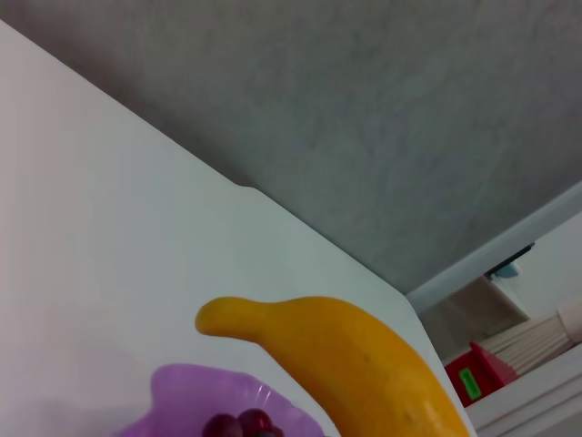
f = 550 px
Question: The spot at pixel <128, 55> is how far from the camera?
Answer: roughly 0.505m

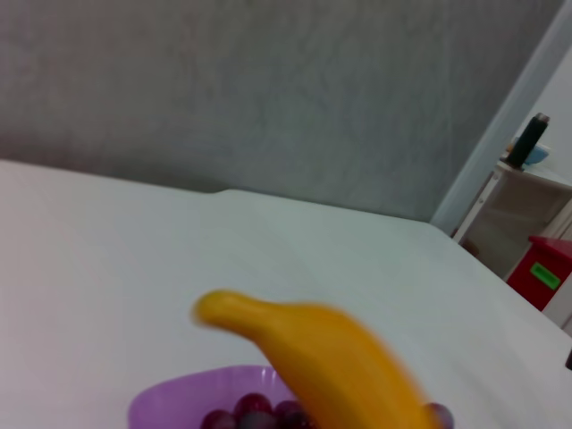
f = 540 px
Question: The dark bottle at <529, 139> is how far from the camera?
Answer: roughly 1.655m

